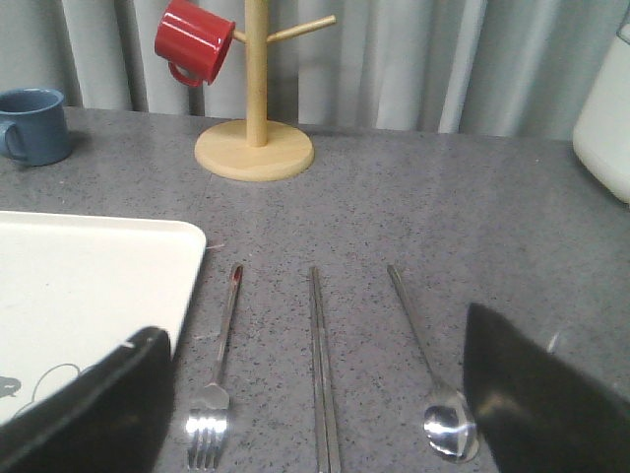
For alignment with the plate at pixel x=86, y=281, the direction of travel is left.
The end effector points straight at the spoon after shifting 0.09 meters to the right and 0.17 meters down.
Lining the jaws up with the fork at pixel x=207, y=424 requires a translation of 0.07 meters to the left and 0.16 meters down.
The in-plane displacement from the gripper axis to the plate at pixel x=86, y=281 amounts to 0.20 meters to the left and 0.12 meters down.
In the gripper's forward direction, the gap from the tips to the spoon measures 0.16 meters.
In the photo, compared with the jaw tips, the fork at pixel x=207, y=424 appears lower.
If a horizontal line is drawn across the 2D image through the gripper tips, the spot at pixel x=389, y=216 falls above it.
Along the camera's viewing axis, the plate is 0.41 meters out.
